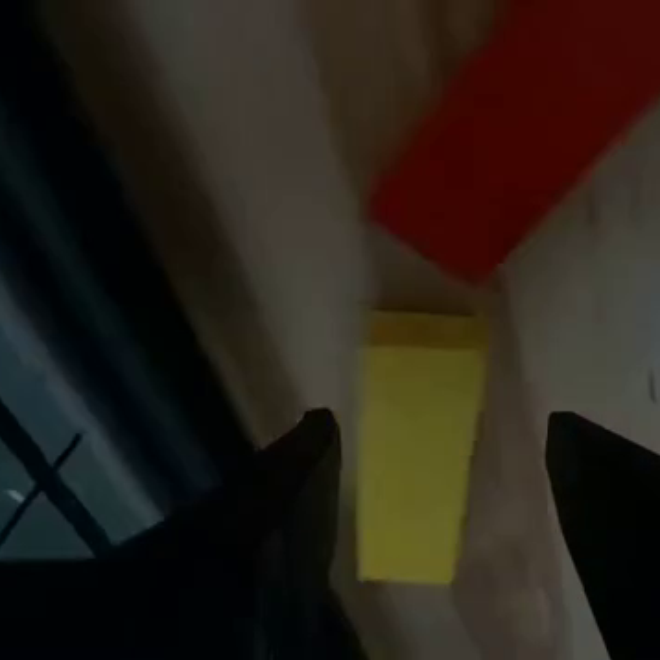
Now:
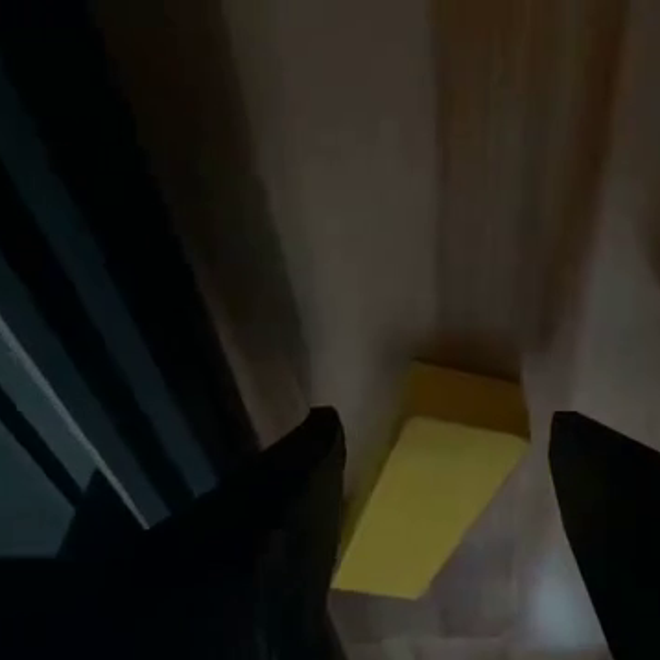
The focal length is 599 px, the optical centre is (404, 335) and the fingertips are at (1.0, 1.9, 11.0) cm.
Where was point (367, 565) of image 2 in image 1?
[387, 545]
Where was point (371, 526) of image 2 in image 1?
[372, 486]
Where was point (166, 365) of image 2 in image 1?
[150, 343]
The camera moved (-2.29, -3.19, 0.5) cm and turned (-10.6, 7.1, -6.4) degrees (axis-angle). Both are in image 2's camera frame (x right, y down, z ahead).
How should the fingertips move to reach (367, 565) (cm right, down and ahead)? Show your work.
Match in image 1: (387, 545)
Lens distortion: small
Corrected for the turn = (387, 545) rotated by (10.6, -7.1, 6.4) degrees = (298, 422)
Disparity in y = 422 − 565 = -143 px
Pixels from centre = 422 − 335 = 87 px
Depth = (focal length × move down − pixels from centre × move ahead) / disparity = (599 × (-3.19) − 87 × 0.5) / (-143) = (-1910.81 − 43.5) / (-143) = -1954.31 / (-143) = 13.7 cm
Right of the camera = (x − centre x) × depth / focal length = (367 − 404) × 13.7 / 599 = -0.8 cm
Down from the camera = (y − centre y) × depth / focal length = (565 − 335) × 13.7 / 599 = 5.3 cm
From the fingertips = (right, down, depth) − fingertips = (-0.8, 5.3, 13.7) − (1.0, 1.9, 11.0) = (-1.8, 3.4, 2.7) cm
Between the fingers? no
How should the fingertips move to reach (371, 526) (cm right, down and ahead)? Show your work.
Match in image 1: (372, 486)
Lens distortion: small
Corrected for the turn = (372, 486) rotated by (10.6, -7.1, 6.4) degrees = (288, 365)
Disparity in y = 365 − 526 = -161 px
Pixels from centre = 365 − 335 = 30 px
Depth = (focal length × move down − pixels from centre × move ahead) / disparity = (599 × (-3.19) − 30 × 0.5) / (-161) = (-1910.81 − 15) / (-161) = -1925.81 / (-161) = 12.0 cm
Right of the camera = (x − centre x) × depth / focal length = (371 − 404) × 12.0 / 599 = -0.7 cm
Down from the camera = (y − centre y) × depth / focal length = (526 − 335) × 12.0 / 599 = 3.8 cm
From the fingertips = (right, down, depth) − fingertips = (-0.7, 3.8, 12.0) − (1.0, 1.9, 11.0) = (-1.7, 1.9, 1.0) cm
Between the fingers? no
